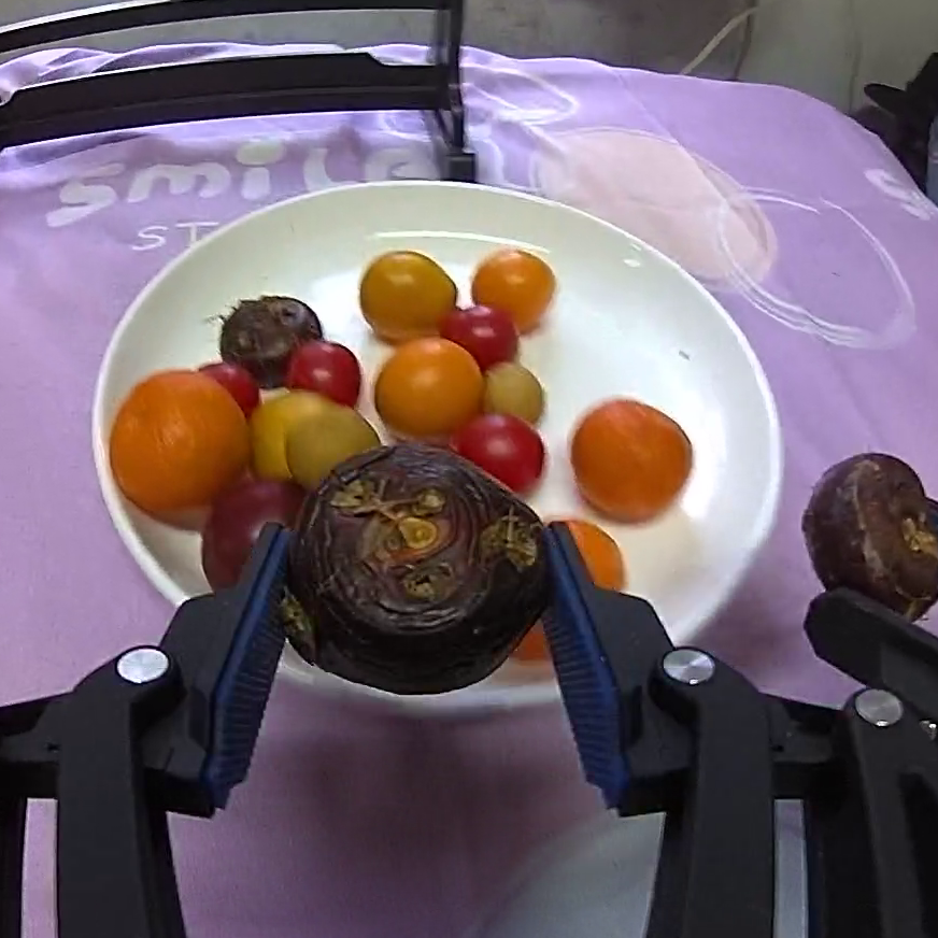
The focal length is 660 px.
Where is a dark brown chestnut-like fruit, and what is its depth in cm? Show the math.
Position in the image: (413, 570)
Endpoints: (294, 532), (541, 610)
Span in the image = √((541 - 294)² + (610 - 532)²) = 259 px
Real span ≈ 4.3 cm
Distance from the camera = focal length × real span / span in the image = 660 × 4.3 / 259 = 11.0 cm
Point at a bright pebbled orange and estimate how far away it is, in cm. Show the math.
Position in the image: (515, 279)
Endpoints: (481, 263), (548, 306)
Span in the image = √((548 - 481)² + (306 - 263)²) = 80 px
Real span ≈ 3.4 cm
Distance from the camera = focal length × real span / span in the image = 660 × 3.4 / 80 = 28.1 cm
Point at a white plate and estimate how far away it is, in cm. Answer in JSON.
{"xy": [628, 327], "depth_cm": 29.1}
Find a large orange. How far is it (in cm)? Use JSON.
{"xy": [181, 434], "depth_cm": 18.3}
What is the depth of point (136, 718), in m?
0.068
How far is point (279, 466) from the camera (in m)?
0.195
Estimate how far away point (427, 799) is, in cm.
16.1
